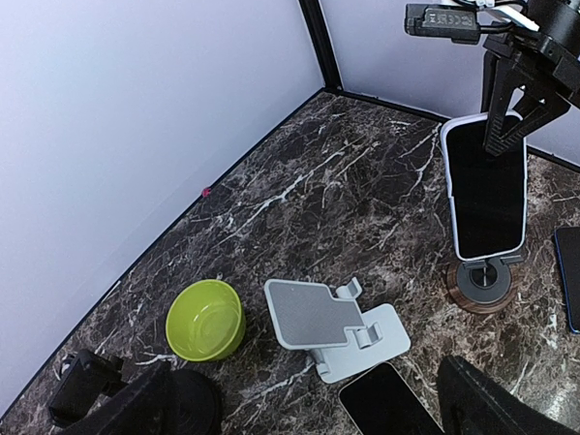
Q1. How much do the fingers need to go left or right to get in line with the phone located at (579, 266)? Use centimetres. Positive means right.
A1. +34.8

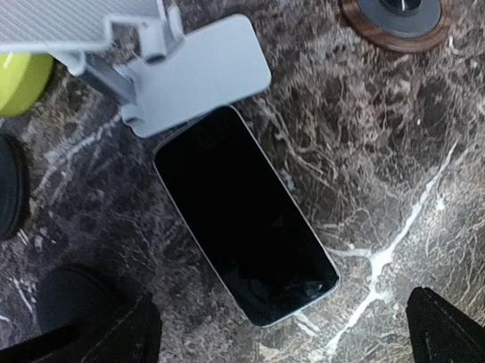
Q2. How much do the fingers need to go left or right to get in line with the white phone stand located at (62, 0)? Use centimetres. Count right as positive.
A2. -9.0

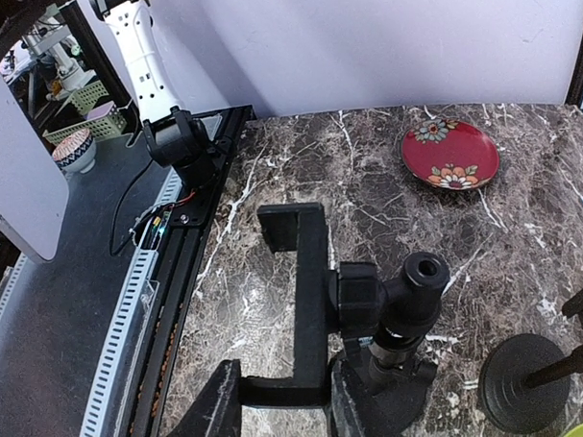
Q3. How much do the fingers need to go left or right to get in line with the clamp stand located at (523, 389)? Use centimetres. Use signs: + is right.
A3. +24.5

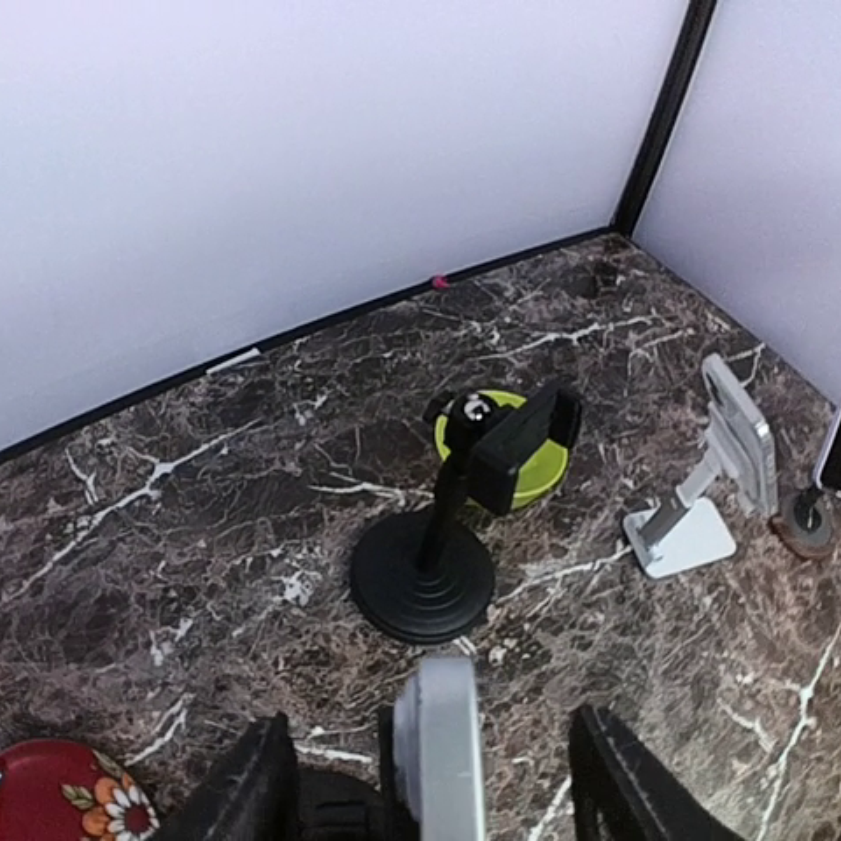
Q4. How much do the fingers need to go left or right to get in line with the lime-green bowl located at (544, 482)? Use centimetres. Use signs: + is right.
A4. +9.6

